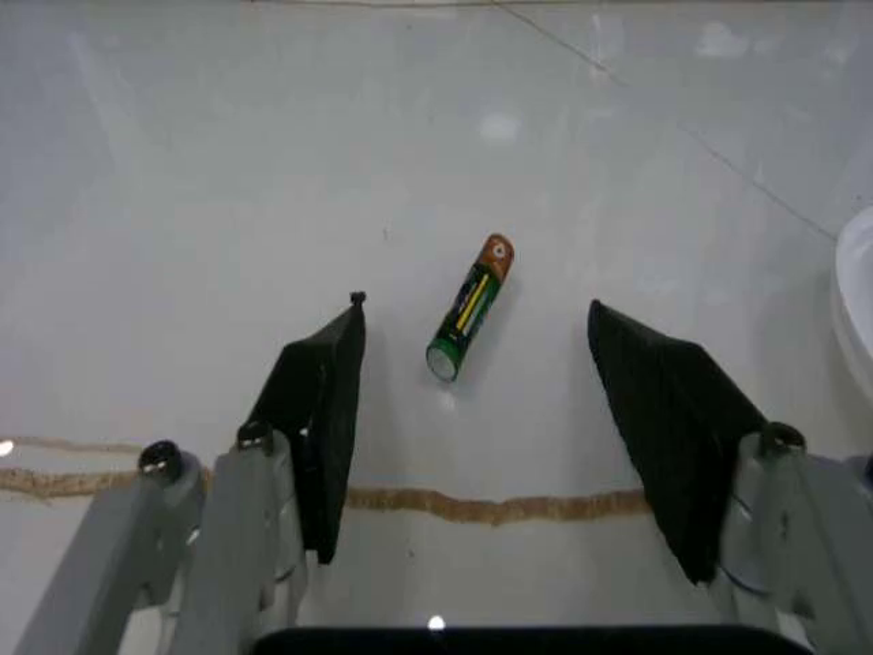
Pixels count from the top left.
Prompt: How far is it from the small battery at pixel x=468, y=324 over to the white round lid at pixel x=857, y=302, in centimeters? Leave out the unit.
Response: 10.8

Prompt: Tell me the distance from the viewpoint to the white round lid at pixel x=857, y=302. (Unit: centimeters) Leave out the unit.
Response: 12.0

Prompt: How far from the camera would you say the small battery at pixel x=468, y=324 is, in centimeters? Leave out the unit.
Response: 11.7

